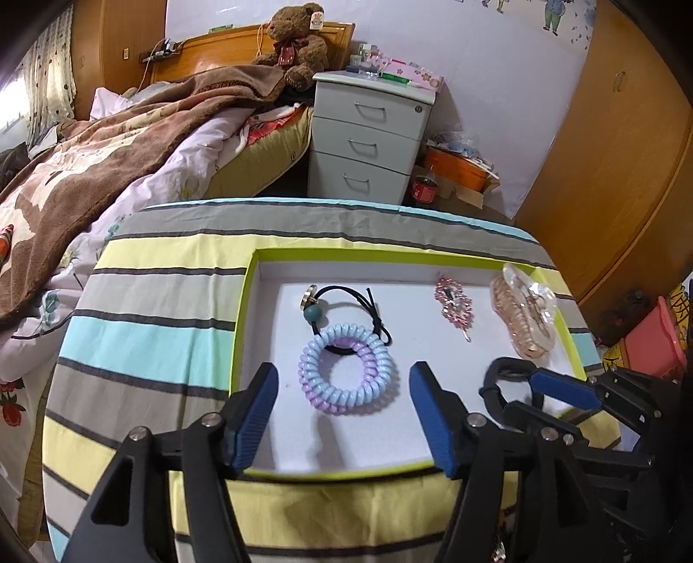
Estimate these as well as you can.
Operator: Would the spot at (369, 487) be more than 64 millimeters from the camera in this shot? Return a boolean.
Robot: True
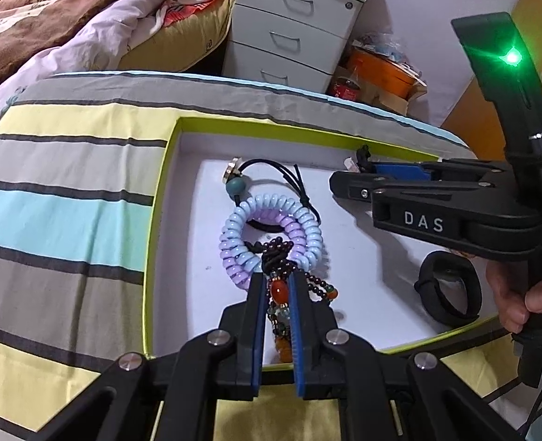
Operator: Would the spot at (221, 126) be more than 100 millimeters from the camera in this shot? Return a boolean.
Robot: True
